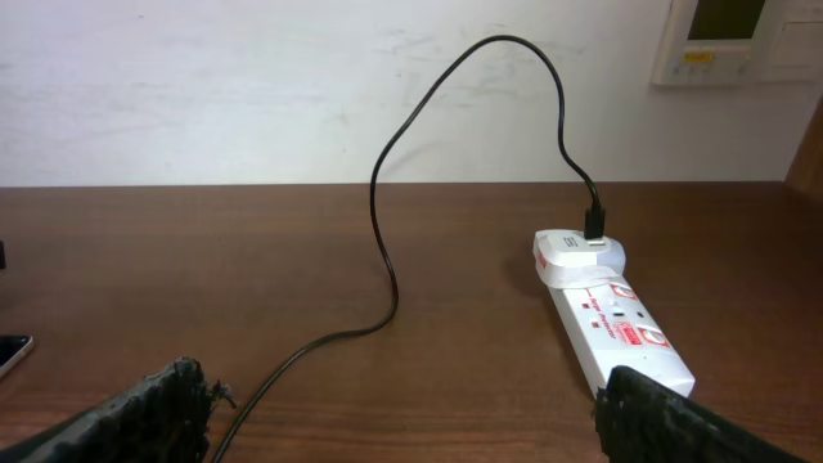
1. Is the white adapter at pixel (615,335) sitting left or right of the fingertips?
right
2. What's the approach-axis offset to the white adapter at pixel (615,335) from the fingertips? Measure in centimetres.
17.6cm
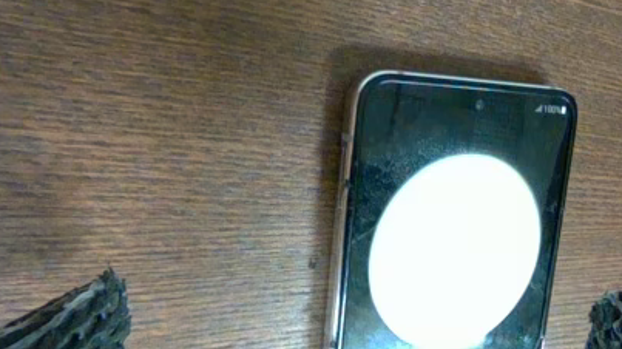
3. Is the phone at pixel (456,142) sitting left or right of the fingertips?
right
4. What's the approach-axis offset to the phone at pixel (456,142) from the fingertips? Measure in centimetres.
4.6cm
